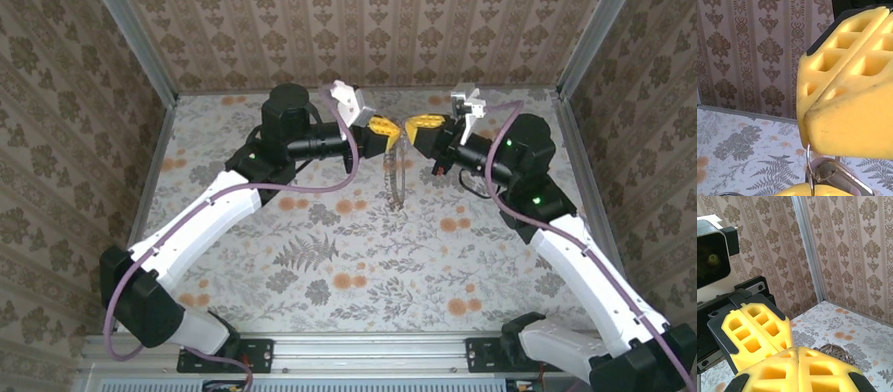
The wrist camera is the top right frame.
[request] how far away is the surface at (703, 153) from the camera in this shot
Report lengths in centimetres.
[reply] Roughly 64.1 cm
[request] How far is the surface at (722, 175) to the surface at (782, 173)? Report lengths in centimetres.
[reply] Roughly 12.1 cm
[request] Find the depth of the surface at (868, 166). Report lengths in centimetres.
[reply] Roughly 59.9 cm
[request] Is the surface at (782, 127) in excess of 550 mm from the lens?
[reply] Yes
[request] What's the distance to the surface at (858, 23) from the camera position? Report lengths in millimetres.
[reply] Roughly 119 mm
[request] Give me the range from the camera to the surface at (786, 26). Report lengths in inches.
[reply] Roughly 26.4 in
